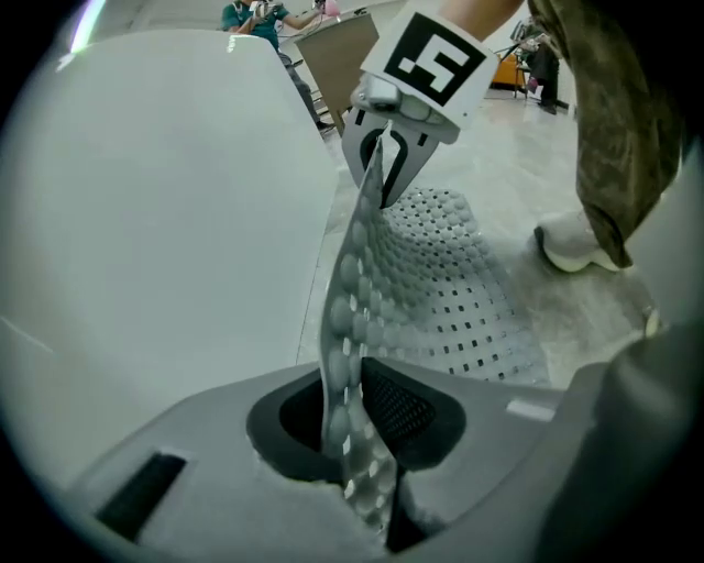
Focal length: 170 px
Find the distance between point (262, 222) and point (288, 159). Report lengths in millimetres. About 197 mm.
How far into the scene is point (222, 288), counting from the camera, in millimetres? About 177 mm.
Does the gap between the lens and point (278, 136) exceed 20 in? No.
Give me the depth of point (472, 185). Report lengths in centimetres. About 35.1 cm.
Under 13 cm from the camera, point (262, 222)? No.
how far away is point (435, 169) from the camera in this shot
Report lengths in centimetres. About 43.3 cm.
